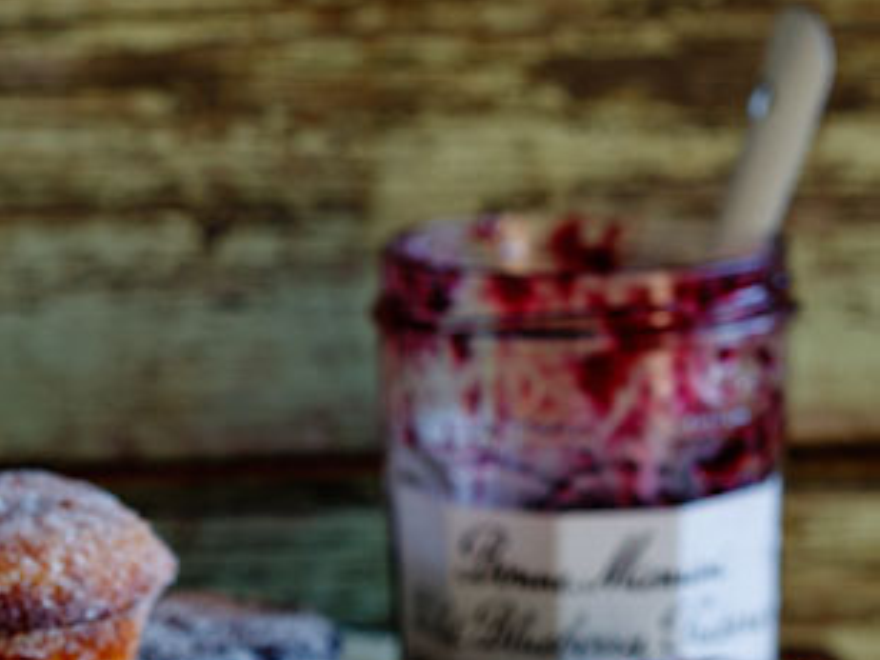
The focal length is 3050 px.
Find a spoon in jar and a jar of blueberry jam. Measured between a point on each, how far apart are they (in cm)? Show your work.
Spoon in jar: pixel (778, 130), depth ≈ 60.5 cm
Jar of blueberry jam: pixel (578, 444), depth ≈ 59.0 cm
Gap across the image ≈ 7.6 cm
Depth gap = 60.5 − 59.0 = 1.5 cm
Straight-line distance = √(gap across the image² + depth gap²) = √(7.6² + 1.5²) = 7.7 cm
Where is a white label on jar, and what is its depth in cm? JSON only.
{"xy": [584, 584], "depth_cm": 59.1}
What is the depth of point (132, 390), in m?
0.681
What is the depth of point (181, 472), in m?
0.688
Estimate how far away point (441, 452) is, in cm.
60.6
